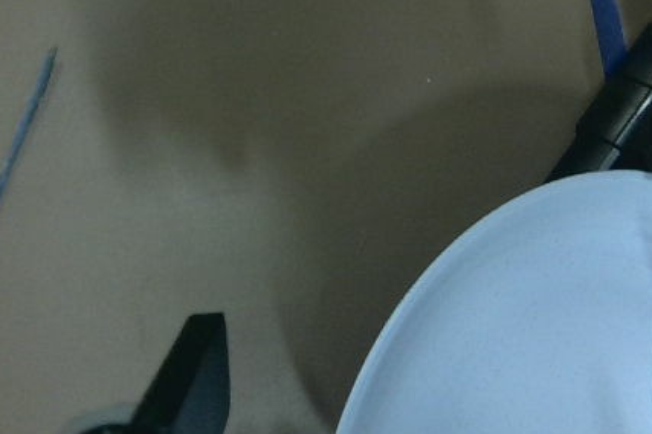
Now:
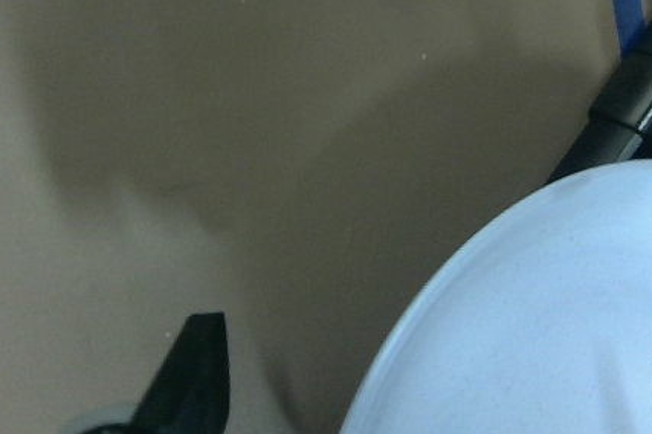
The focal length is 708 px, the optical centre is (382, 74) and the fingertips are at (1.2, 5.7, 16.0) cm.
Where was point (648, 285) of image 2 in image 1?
[627, 282]
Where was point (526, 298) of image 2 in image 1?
[514, 292]
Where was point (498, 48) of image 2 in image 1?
[495, 72]
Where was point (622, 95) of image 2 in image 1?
[604, 113]
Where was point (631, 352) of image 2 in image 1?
[614, 344]
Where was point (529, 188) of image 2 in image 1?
[517, 192]
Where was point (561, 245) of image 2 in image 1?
[546, 244]
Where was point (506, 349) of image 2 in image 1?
[500, 338]
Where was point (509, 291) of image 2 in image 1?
[501, 286]
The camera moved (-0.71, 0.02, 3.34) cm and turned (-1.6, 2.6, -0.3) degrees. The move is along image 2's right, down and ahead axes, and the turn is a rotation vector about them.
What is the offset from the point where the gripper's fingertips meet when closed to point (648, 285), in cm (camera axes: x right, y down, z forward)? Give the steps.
In image 1: (627, 282)
Lens distortion: small
Corrected for the turn = (627, 282) rotated by (1.6, -2.6, 0.3) degrees = (589, 259)
Parallax in x = 589 - 648 = -59 px
Pixels from centre = 589 - 382 = 207 px
Depth = (focal length × move right - pixels from centre × move ahead) / parallax = (708 × (-0.71) - 207 × 3.34) / (-59) = (-502.68 - 691.38) / (-59) = -1194.06 / (-59) = 20.2 cm
Right of the camera = (x - centre x) × depth / focal length = (648 - 382) × 20.2 / 708 = 7.6 cm
Down from the camera = (y - centre y) × depth / focal length = (285 - 74) × 20.2 / 708 = 6.0 cm
Offset = (right, down, depth) - fingertips = (7.6, 6.0, 20.2) - (1.2, 5.7, 16.0) = (6.4, 0.3, 4.2) cm
Between the fingers? no
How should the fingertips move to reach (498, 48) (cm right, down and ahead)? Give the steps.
In image 1: (495, 72)
Lens distortion: small
Corrected for the turn = (495, 72) rotated by (1.6, -2.6, 0.3) degrees = (462, 53)
Parallax in x = 462 - 498 = -36 px
Pixels from centre = 462 - 382 = 80 px
Depth = (focal length × move right - pixels from centre × move ahead) / parallax = (708 × (-0.71) - 80 × 3.34) / (-36) = (-502.68 - 267.2) / (-36) = -769.88 / (-36) = 21.4 cm
Right of the camera = (x - centre x) × depth / focal length = (498 - 382) × 21.4 / 708 = 3.5 cm
Down from the camera = (y - centre y) × depth / focal length = (48 - 74) × 21.4 / 708 = -0.8 cm
Offset = (right, down, depth) - fingertips = (3.5, -0.8, 21.4) - (1.2, 5.7, 16.0) = (2.3, -6.5, 5.4) cm
Between the fingers? no
